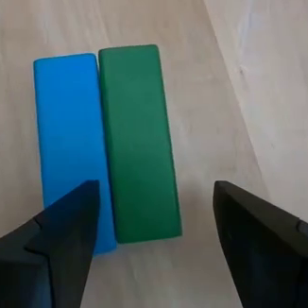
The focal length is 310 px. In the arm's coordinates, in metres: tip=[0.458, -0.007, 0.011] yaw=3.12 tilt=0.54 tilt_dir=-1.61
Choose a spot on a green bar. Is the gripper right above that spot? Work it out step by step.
Green bar: at (140, 143)
Spot straight below the gripper: (157, 191)
Offset right in the image ≈ -0.006 m
Offset up in the image ≈ 0.017 m
Image right, in the arm's axes = (cos(yaw), sin(yaw)) = (cos(3.12), sin(3.12)) = (-1.000, 0.022)
Image up, in the arm's axes = (-sin(yaw), cos(yaw)) = (-0.022, -1.000)
Move = offset right · image right + offset up · image up = -0.006 · (-1.000, 0.022) + 0.017 · (-0.022, -1.000) = (0.006, -0.017) m
Goal = tip + move = (0.458, -0.007) + (0.006, -0.017) = (0.464, -0.024) m
Distance to move = √(0.006² + (-0.017)²) = 0.018 m
Lined up (within 0.02 m)? 0.018 < 0.02, so yes
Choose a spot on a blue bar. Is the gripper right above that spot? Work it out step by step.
Blue bar: at (71, 147)
Spot straight below the gripper: (157, 191)
Offset right in the image ≈ -0.030 m
Offset up in the image ≈ 0.015 m
Image right, in the arm's axes = (cos(yaw), sin(yaw)) = (cos(3.12), sin(3.12)) = (-1.000, 0.022)
Image up, in the arm's axes = (-sin(yaw), cos(yaw)) = (-0.022, -1.000)
Move = offset right · image right + offset up · image up = -0.030 · (-1.000, 0.022) + 0.015 · (-0.022, -1.000) = (0.030, -0.016) m
Goal = tip + move = (0.458, -0.007) + (0.030, -0.016) = (0.488, -0.023) m
Distance to move = √(0.030² + (-0.016)²) = 0.034 m
Lined up (within 0.02 m)? 0.034 ≥ 0.02, so no
